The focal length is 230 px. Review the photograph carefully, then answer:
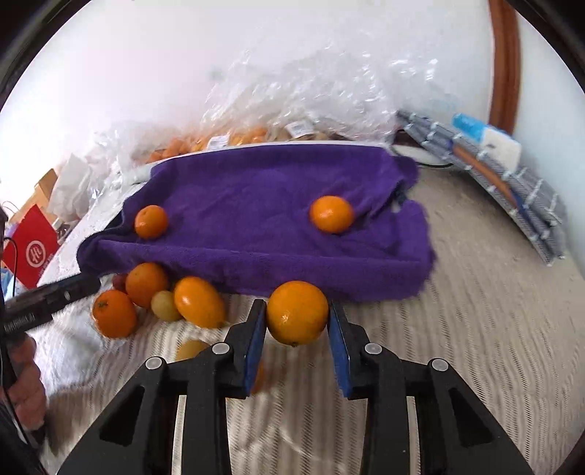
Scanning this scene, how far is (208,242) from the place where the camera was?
8.13 inches

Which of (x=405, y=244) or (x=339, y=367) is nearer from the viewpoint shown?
(x=339, y=367)

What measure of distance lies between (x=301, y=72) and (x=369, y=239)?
351 millimetres

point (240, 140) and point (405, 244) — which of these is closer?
point (405, 244)

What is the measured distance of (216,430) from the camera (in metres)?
0.039

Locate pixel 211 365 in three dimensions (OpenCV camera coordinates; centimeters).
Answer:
(-2.8, 3.9, 6.3)

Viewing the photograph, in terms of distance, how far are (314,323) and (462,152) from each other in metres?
0.295

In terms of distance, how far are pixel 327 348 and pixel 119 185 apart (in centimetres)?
45.8

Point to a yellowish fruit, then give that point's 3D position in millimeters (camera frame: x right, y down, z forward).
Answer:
[191,349], at (-65, 62, 117)

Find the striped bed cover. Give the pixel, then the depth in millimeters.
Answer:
[475, 329], 119 millimeters

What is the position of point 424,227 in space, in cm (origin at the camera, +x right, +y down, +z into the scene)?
(9.8, -1.6, 15.2)

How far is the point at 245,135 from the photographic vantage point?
0.359 meters

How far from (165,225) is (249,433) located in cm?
21.8

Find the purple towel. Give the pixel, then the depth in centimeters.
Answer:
(256, 204), 24.2 centimeters

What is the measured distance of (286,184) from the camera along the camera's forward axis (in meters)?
0.260

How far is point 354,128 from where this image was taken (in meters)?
0.299

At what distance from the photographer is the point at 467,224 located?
19.9 cm

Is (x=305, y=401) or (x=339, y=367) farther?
(x=305, y=401)

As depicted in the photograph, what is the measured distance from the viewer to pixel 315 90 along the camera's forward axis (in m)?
0.328

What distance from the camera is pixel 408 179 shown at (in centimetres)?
24.7
